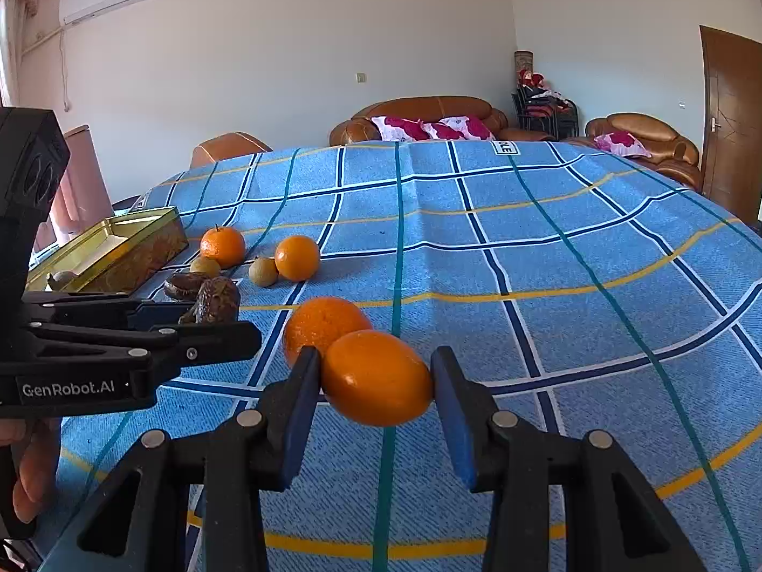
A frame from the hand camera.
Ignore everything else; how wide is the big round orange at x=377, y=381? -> 0.037 m.
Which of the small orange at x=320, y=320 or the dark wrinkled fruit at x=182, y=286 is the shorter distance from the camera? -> The small orange.
